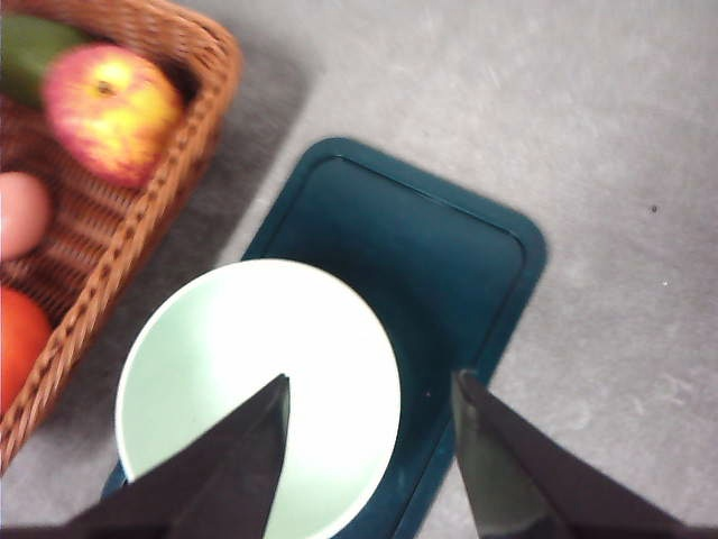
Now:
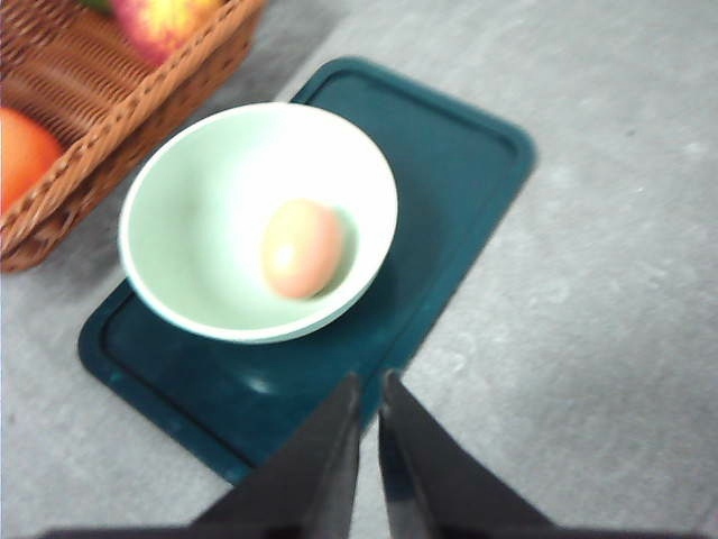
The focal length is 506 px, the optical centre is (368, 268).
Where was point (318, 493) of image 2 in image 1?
on the gripper
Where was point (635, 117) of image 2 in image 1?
[659, 186]
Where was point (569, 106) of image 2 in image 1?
[583, 178]
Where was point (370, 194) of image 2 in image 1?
[370, 359]
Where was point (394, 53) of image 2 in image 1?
[381, 122]
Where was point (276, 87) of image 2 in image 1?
[256, 179]
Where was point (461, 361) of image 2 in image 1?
hidden
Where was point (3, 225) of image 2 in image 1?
[1, 438]
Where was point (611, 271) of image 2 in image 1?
[635, 387]
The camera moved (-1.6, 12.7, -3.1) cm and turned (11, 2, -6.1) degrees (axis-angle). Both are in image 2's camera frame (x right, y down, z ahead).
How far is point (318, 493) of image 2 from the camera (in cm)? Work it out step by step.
In image 1: it moves with the camera, so can't triangulate
Estimated depth ~ 7.3 cm
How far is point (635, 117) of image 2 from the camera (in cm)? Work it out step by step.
In image 1: (659, 186)
Lens distortion: small
With the camera's turn undone = (659, 186) rotated by (-11, -2, 6.1) degrees = (636, 314)
Shift in y = 314 - 117 = 197 px
Pixels from centre = 314 - 268 = 46 px
Depth = (focal length * move down - pixels from centre * move ahead) / shift = (506 * 12.7 - 46 * (-3.1)) / 197 = (6426.2 - (-142.6)) / 197 = 6568.8 / 197 = 33.3 cm
